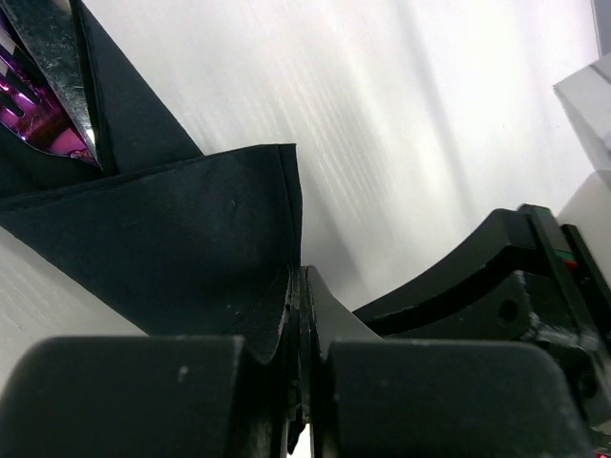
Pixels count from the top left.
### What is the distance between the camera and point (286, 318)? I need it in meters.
0.096 m

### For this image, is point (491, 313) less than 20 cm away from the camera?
yes

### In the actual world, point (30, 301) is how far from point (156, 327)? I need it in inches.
1.8 in

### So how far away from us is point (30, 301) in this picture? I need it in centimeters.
13.4 cm

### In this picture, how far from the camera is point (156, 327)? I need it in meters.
0.150 m

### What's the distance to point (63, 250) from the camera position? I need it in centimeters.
12.9 cm

